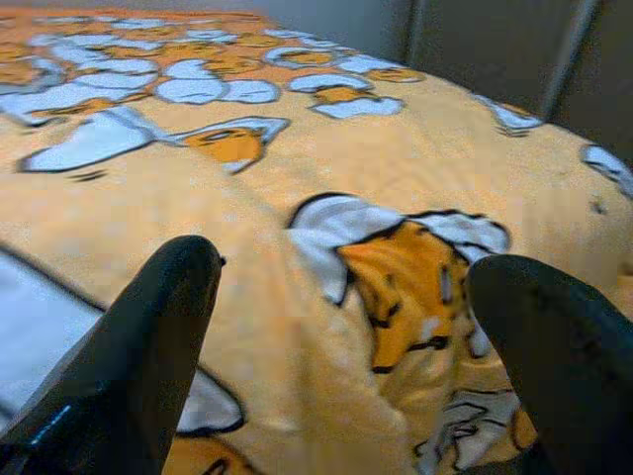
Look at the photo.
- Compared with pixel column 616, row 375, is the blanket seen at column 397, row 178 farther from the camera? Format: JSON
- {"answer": true}
